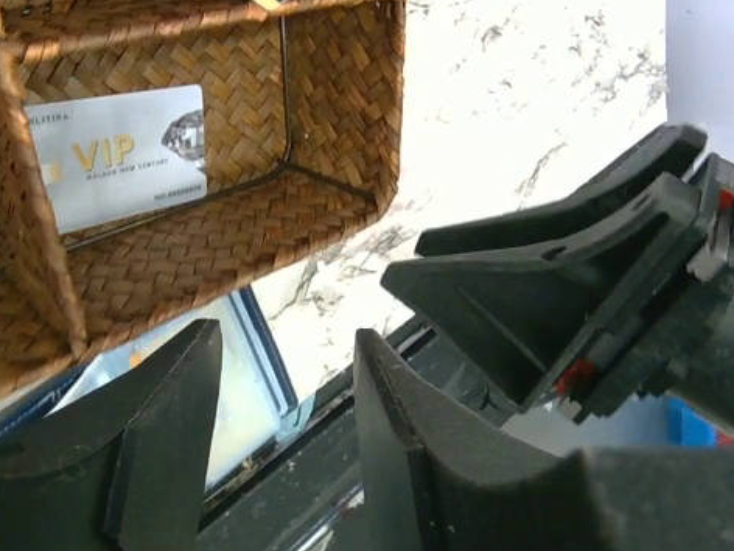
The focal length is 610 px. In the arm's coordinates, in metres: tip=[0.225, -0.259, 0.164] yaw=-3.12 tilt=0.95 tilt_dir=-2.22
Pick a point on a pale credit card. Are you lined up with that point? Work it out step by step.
Pale credit card: at (122, 156)
Going straight down, the gripper lands at: (93, 272)
Error right in the image ~ 0.024 m
Error up in the image ~ 0.044 m
Image right, in the arm's axes = (cos(yaw), sin(yaw)) = (cos(-3.12), sin(-3.12)) = (-1.000, -0.022)
Image up, in the arm's axes = (-sin(yaw), cos(yaw)) = (0.022, -1.000)
Move = error right * image right + error up * image up = 0.024 * (-1.000, -0.022) + 0.044 * (0.022, -1.000) = (-0.023, -0.045) m
Target = tip + move = (0.225, -0.259) + (-0.023, -0.045) = (0.202, -0.304) m
Length of the move = sqrt((-0.023)**2 + (-0.045)**2) = 0.051 m
Lined up (within 0.02 m)? 0.051 >= 0.02, so no
